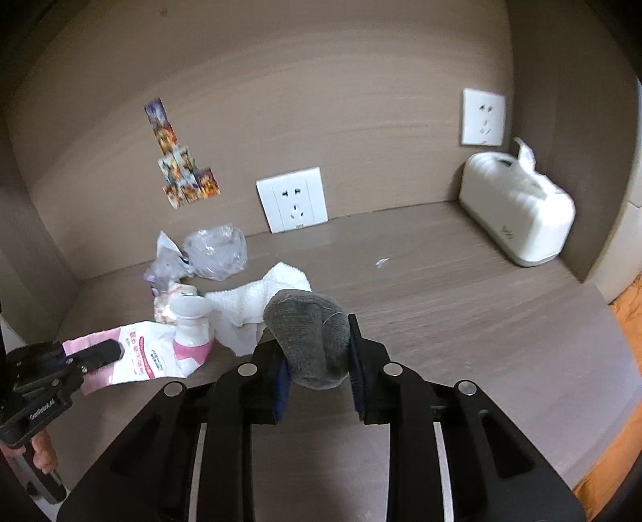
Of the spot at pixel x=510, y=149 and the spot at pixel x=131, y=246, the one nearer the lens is the spot at pixel x=510, y=149.
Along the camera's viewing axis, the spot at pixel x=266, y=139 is 27.2 cm out.
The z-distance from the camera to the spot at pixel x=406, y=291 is 24.6 cm.
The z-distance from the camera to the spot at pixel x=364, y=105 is 25.2 cm.
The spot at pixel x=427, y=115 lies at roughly 25.9 cm from the camera.
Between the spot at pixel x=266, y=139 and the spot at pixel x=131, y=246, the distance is 30.8 cm.
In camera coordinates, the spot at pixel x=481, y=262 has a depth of 25.3 cm.
